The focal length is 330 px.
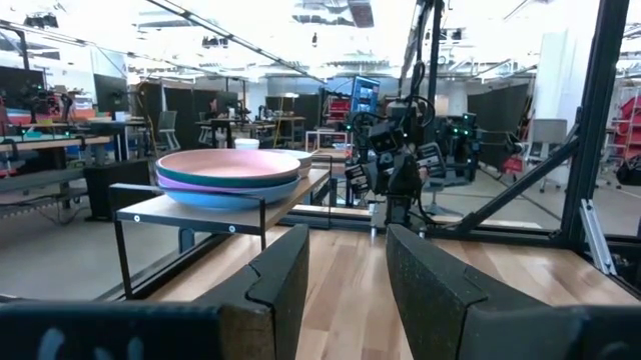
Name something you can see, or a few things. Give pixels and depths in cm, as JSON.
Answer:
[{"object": "shelf", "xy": [176, 209], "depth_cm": 40.9}, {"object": "blue plate", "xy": [216, 200], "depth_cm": 38.4}, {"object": "purple plate", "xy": [185, 184], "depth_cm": 37.9}]

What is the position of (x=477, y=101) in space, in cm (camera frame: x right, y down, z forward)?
(222.0, -116.8, 462.9)

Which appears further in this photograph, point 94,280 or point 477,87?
point 477,87

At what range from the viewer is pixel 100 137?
3.415 meters

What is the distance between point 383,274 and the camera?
56.4cm

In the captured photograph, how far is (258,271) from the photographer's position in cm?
7.1

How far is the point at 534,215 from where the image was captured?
304.1cm

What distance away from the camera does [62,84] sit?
14.284 feet

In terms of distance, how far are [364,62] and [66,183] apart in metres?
4.188

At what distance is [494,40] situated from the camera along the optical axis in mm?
4592

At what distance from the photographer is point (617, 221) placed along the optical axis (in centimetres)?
282.5

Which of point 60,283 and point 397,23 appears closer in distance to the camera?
point 60,283

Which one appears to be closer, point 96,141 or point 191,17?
point 96,141

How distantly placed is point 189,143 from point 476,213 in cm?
501.2

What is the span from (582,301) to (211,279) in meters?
0.581

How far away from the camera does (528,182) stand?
2.264ft

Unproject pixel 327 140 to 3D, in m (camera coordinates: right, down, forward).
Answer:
(0.034, -0.324, 2.491)

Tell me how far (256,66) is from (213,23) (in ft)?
2.932
